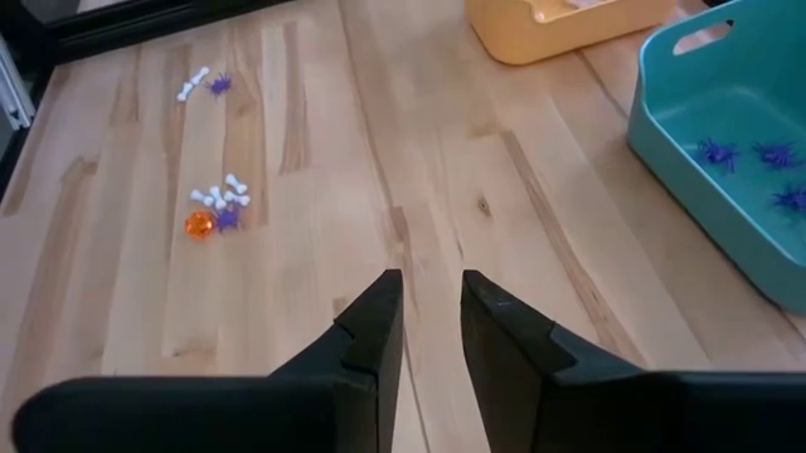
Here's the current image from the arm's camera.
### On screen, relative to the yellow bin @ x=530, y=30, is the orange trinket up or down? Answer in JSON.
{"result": "down"}

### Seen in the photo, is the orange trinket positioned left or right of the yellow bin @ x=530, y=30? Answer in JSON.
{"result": "left"}

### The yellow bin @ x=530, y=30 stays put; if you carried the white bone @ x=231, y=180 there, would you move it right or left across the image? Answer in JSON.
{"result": "right"}

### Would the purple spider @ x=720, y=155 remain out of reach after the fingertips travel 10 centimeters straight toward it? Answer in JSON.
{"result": true}

